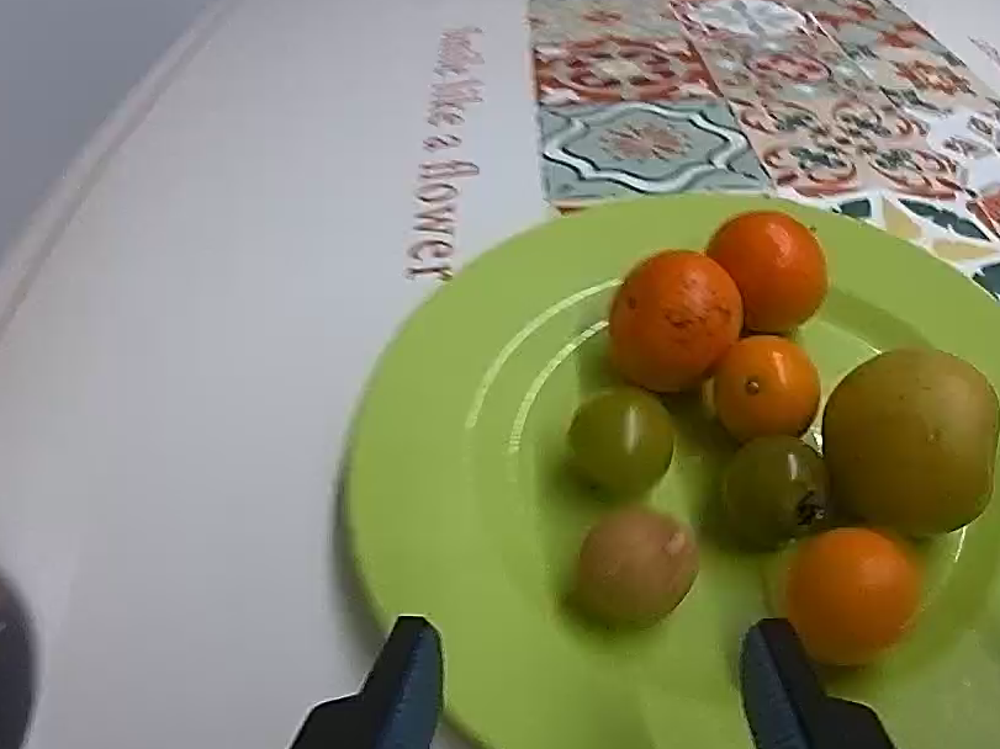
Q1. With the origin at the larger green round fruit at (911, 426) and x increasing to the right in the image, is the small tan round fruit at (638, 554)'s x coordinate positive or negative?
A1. negative

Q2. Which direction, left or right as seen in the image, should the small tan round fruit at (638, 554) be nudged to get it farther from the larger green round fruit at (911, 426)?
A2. left

